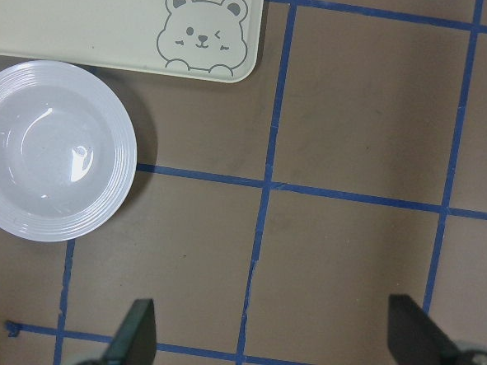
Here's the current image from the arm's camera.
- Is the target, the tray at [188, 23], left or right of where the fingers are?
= left
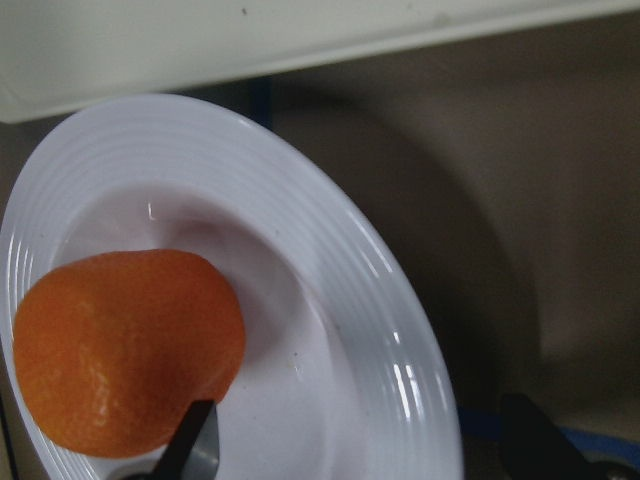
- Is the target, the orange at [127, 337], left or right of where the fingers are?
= left
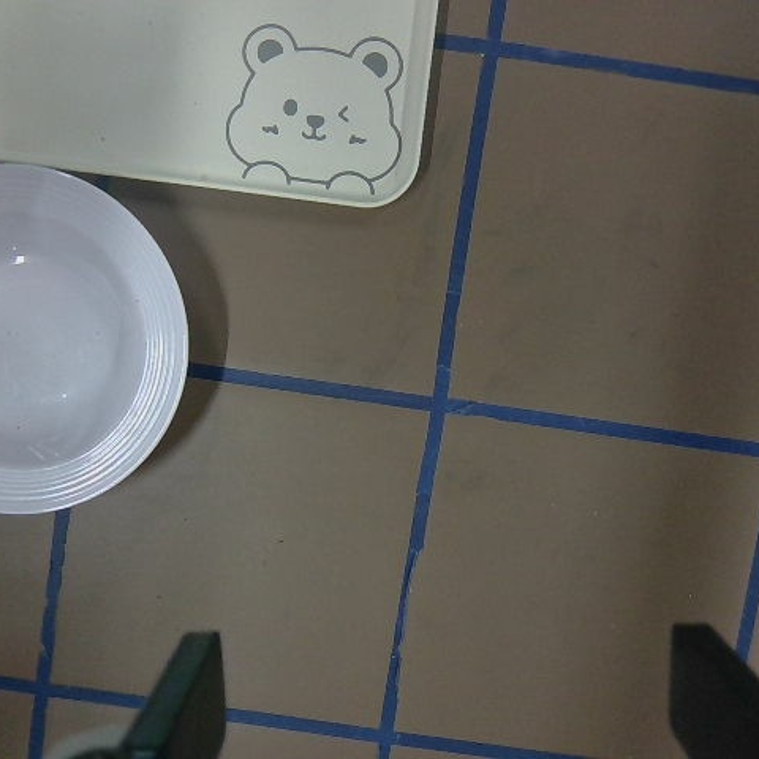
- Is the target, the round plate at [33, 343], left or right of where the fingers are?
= left
